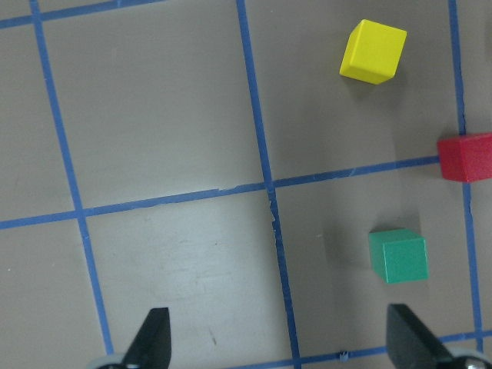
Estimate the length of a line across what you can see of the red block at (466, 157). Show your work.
True size ≈ 5.0 cm
Opposite edges: (464, 136), (470, 181)
Apparent size = √((470 - 464)² + (181 - 136)²) = 45 px
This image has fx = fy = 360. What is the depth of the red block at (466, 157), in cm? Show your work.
Distance = focal length · true size / apparent size = 360 · 5.0 / 45 = 40.0 cm
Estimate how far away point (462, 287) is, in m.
0.457
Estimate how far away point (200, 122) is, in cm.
43.2
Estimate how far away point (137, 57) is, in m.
0.423
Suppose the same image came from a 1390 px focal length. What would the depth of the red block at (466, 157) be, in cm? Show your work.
Distance = focal length · true size / apparent size = 1390 · 5.0 / 45 = 154.4 cm
